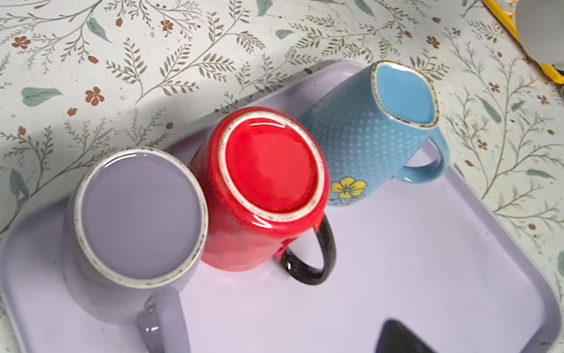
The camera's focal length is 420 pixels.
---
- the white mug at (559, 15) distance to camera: 35.0 cm.
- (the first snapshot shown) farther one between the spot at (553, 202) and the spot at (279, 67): The spot at (553, 202).
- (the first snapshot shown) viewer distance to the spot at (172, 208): 22.9 cm.
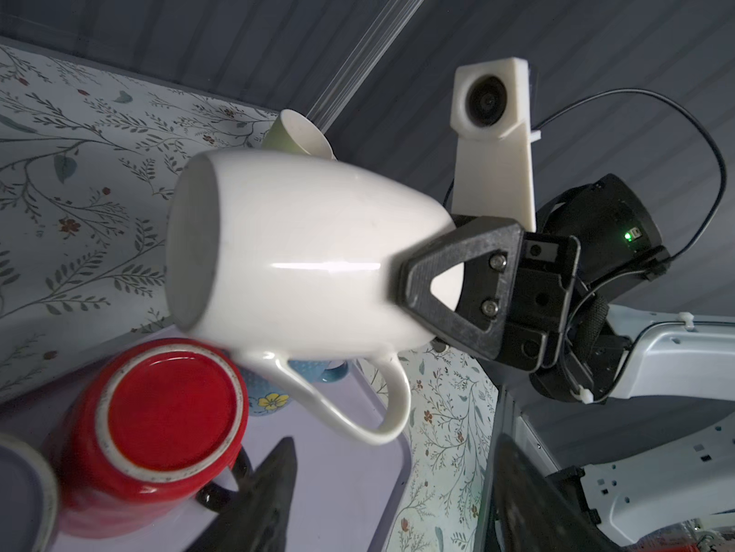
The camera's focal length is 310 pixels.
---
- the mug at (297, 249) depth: 9.0 cm.
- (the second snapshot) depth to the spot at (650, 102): 46.2 cm.
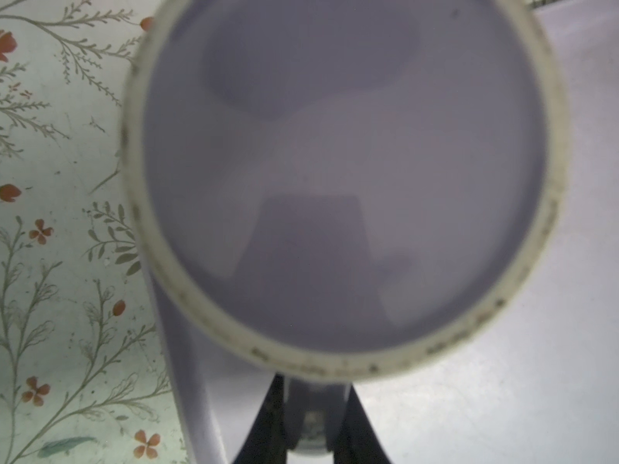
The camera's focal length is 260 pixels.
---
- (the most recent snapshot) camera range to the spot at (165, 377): 13.1 cm.
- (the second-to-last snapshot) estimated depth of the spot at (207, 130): 45.7 cm.
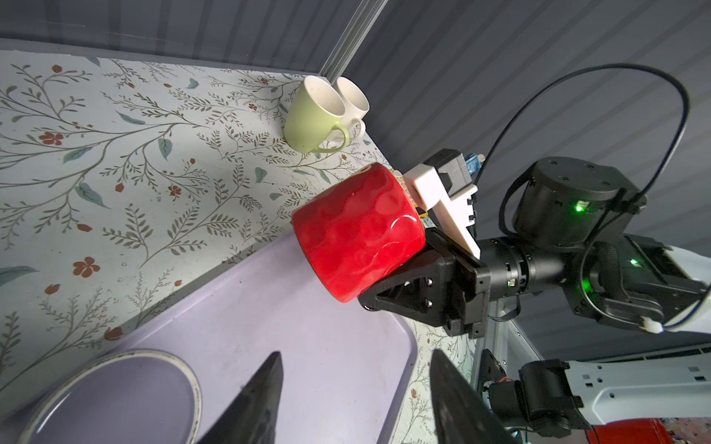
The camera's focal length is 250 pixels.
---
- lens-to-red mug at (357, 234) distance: 18.0 cm.
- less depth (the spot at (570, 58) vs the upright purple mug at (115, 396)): The upright purple mug at (115, 396).
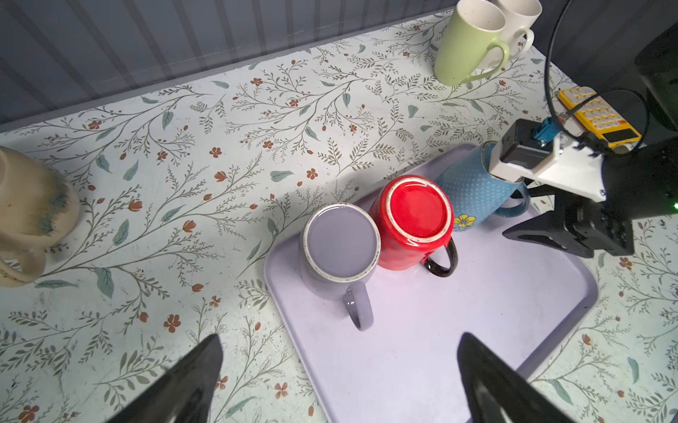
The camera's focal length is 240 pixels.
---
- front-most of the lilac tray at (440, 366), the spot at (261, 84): The lilac tray at (440, 366).
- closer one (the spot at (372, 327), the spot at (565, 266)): The spot at (372, 327).
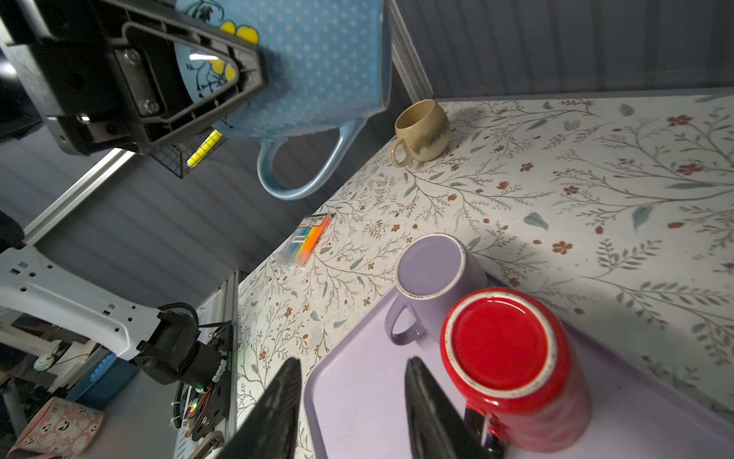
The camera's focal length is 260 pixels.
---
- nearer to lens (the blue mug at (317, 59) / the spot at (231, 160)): The blue mug at (317, 59).
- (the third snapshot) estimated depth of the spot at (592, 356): 12.1 cm.
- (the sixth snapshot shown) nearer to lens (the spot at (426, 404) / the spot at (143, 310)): The spot at (426, 404).
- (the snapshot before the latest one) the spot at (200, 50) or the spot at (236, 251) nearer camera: The spot at (236, 251).
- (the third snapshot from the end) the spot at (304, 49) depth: 60.0 cm.
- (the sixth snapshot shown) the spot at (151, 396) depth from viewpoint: 57.3 cm.
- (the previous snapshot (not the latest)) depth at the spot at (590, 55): 50.4 cm.
